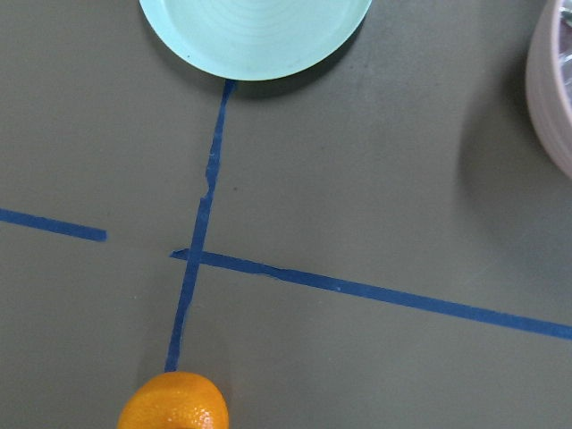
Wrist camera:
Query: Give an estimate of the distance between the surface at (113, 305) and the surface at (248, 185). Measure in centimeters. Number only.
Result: 14
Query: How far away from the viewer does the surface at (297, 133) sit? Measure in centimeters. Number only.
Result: 32
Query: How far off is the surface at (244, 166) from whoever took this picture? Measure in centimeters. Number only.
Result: 33
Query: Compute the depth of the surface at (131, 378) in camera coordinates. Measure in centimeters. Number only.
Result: 32
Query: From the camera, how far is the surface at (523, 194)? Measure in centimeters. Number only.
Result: 31
